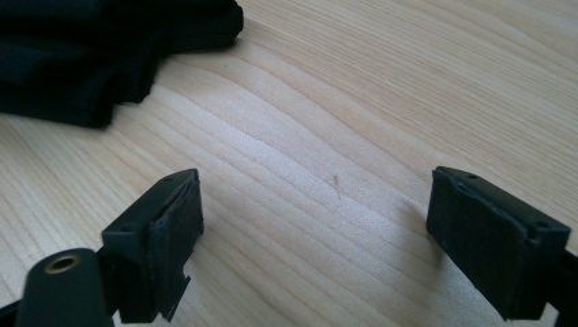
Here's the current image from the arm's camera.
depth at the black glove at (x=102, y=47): 12.7 cm
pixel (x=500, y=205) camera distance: 6.4 cm
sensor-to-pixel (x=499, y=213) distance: 6.3 cm
